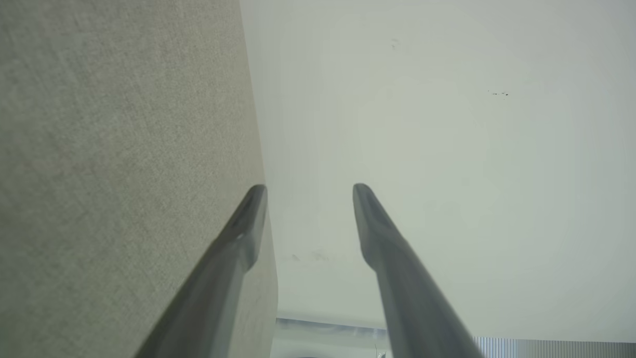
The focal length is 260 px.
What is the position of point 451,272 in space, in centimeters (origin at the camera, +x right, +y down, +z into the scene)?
(47.4, 33.2, 89.6)

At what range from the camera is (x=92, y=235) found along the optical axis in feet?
0.405

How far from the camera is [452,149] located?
634 millimetres

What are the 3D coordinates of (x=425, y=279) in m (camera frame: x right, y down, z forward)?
(0.027, 0.026, 0.064)

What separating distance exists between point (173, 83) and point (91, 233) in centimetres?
10.5

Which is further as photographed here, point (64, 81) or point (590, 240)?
point (590, 240)

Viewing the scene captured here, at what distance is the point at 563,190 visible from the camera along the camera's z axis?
2.203 ft

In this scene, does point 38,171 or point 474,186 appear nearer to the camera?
point 38,171

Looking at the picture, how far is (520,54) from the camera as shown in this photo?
498mm

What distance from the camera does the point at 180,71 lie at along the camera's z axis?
0.577ft

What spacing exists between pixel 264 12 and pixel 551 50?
0.591 metres

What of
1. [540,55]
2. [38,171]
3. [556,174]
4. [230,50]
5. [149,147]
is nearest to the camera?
[38,171]

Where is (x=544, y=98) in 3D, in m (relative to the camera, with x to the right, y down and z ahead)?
(0.508, -0.180, 0.543)

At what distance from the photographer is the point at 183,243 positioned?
0.195m

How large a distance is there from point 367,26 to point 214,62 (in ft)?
1.272

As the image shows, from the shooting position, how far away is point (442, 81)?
0.544 m

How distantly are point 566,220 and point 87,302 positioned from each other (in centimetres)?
105.3

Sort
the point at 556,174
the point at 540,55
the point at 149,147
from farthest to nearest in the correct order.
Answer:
the point at 556,174
the point at 540,55
the point at 149,147

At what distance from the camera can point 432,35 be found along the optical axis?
49.3cm

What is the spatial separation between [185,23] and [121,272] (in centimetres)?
17.0

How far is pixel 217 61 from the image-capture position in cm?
22.6

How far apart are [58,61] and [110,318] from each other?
134 mm
